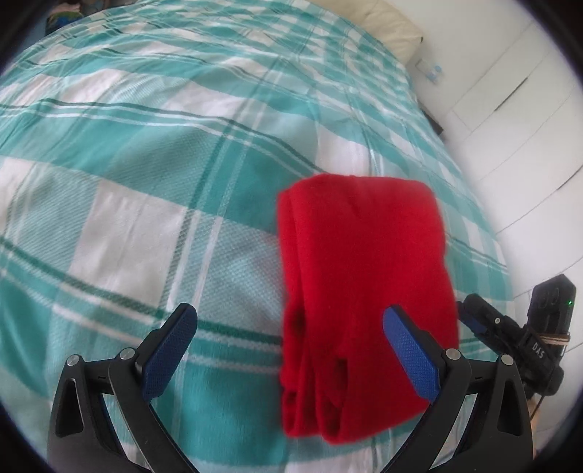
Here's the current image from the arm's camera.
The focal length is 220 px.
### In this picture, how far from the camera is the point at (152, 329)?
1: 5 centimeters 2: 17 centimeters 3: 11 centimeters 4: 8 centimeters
3

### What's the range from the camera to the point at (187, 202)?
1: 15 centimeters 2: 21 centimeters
1

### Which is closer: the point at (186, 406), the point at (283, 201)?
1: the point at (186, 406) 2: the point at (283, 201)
1

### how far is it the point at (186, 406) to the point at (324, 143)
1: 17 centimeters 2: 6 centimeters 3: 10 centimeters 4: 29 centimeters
4

